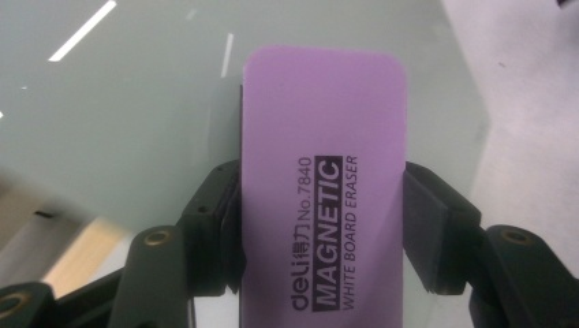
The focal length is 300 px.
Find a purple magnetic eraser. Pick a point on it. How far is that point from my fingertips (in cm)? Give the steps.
Where the fingertips would meet: pixel (314, 183), depth ≈ 11.4 cm
Purple magnetic eraser: pixel (324, 119), depth ≈ 8.1 cm
Forward = object depth - fingertip depth = 8.1 - 11.4 = -3.3 cm
Right of the fingertips ≈ 0.0 cm
Down from the fingertips ≈ -2.0 cm
Total distance = sqrt(forward^2 + right^2 + down^2) = sqrt((-3.3)^2 + 0.0^2 + (-2.0)^2) = 3.9 cm
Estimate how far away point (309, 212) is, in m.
0.079
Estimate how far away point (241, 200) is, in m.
0.080
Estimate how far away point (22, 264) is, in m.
1.414
